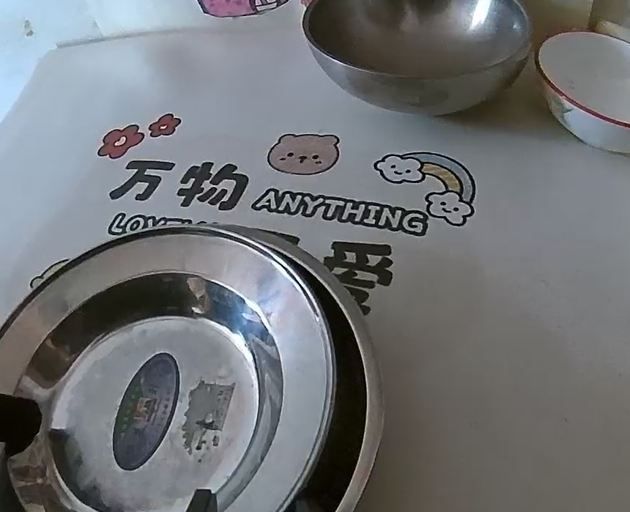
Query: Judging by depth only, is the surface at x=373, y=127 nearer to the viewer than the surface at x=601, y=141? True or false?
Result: False.
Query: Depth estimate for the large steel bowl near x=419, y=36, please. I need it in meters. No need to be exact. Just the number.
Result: 0.31
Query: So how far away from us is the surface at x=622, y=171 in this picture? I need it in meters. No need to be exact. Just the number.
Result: 0.27
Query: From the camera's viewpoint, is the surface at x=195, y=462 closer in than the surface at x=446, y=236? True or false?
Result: True.
